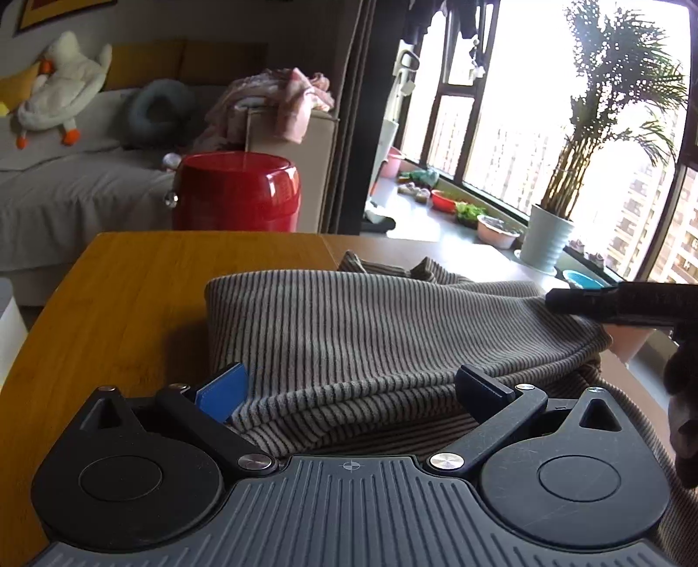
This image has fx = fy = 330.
[request] Need depth of the spot at pixel (266,59) from the camera. (Unit: cm) Tell me briefly.
[reply] Its depth is about 125.6 cm.
[request] How far away from the viewer does the spot at pixel (473,305) sit? (Unit: cm) Tell me briefly.
[reply] 21.3 cm or so.
[request] Let me know the depth of the spot at pixel (492,45). (Unit: cm) Tell me briefly.
[reply] Somewhere near 216.6 cm.
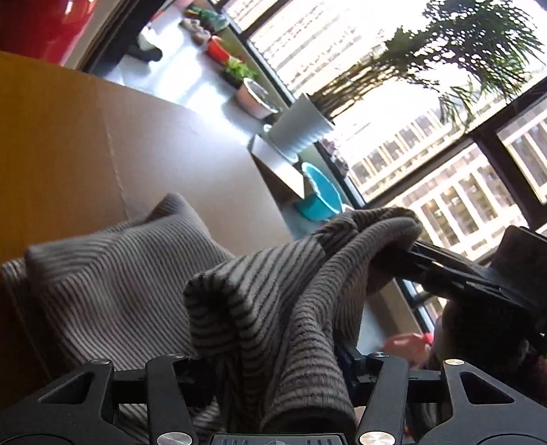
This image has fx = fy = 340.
[request] Need depth of the spot at pixel (199,139) from the camera. (Unit: cm) Tell me briefly.
[reply] Its depth is about 43.8 cm.
[request] How far away from the viewer does the spot at pixel (405,338) sit? (Unit: cm) Tell me briefly.
[reply] 159.2 cm or so.
[request] Let me know the depth of the spot at pixel (176,156). (Unit: cm) Tell me briefly.
[reply] Somewhere near 37.5 cm.
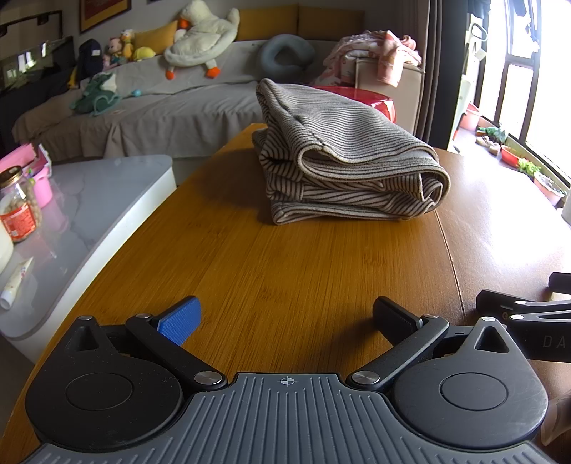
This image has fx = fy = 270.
[request] Need depth of the spot at pixel (93,94) from the camera. (Unit: cm) Tell me briefly.
[reply] Its depth is about 127.7 cm.
[request] How far away from the viewer does the spot at pixel (112,60) sit? (Unit: cm) Tell me briefly.
[reply] 148.5 cm or so.
[request] Let me know the depth of the spot at pixel (390,69). (Unit: cm) Tell me briefly.
[reply] Somewhere near 67.5 cm.
